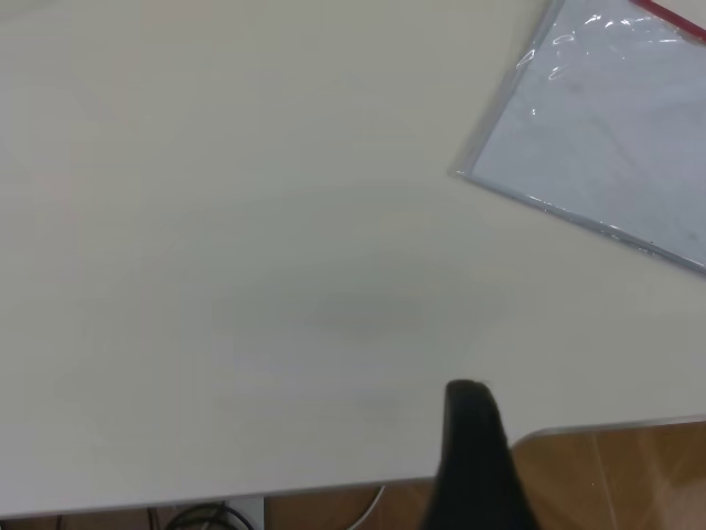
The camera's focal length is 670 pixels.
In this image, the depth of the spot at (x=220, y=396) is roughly 0.474 metres.
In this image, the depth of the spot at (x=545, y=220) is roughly 0.529 metres.
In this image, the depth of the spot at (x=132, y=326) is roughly 0.498 metres.
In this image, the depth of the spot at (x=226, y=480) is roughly 0.450 metres.
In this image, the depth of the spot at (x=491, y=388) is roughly 0.473 metres.
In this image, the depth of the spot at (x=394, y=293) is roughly 0.505 metres.
